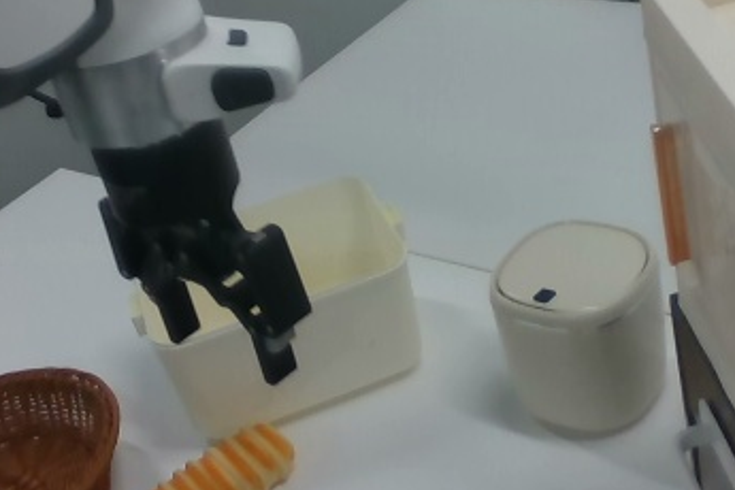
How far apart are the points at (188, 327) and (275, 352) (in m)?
0.102
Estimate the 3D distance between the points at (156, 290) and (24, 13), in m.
0.255
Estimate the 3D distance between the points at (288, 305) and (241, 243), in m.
0.050
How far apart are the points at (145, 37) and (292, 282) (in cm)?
15.9
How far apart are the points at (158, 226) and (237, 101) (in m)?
0.086
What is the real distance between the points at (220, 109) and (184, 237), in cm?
9.4
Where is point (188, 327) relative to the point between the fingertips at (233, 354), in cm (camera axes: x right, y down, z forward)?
-3.2, -1.5, 2.7
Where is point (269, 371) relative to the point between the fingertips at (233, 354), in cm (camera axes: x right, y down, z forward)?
2.6, 0.6, -4.4
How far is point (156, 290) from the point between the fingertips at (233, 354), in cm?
6.2
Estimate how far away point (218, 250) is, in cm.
71.9
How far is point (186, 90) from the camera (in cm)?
66.6
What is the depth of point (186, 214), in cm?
70.5
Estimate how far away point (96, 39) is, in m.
0.641
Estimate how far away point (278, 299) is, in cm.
74.3
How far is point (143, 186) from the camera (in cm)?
69.4
